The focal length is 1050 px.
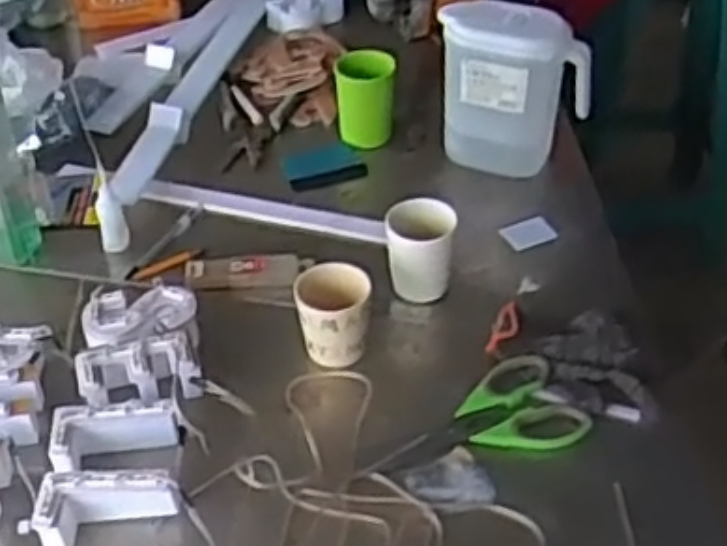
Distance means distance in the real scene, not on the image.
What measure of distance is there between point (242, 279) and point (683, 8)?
151.8 cm

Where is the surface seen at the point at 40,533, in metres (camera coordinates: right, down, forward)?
(-0.278, 0.224, 0.887)

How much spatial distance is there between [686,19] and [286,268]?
1.501 meters

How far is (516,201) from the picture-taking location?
1301 millimetres

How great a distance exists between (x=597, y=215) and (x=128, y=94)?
0.675 m

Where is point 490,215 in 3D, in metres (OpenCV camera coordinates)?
(0.153, -0.069, 1.282)

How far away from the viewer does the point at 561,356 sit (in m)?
1.046

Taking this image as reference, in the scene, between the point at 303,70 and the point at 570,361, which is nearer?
the point at 570,361

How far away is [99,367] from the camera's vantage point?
3.315 feet

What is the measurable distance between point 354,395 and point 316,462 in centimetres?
9.2

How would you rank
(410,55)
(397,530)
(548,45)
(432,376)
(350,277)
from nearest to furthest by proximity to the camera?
(397,530) → (350,277) → (432,376) → (548,45) → (410,55)

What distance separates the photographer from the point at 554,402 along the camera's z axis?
3.329 ft

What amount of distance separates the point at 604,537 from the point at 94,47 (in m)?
1.136

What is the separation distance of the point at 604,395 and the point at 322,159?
52.5 centimetres

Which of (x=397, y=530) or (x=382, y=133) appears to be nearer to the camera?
(x=397, y=530)

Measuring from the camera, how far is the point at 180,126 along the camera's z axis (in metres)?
1.390

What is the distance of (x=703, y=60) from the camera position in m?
2.329

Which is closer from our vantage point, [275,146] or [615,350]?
[615,350]

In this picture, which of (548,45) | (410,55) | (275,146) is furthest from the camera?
(410,55)

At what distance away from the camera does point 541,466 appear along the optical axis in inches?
36.45

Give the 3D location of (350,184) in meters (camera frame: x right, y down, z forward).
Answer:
(-0.017, -0.112, 1.337)

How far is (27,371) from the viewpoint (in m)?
1.006

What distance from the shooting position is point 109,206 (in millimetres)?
1223
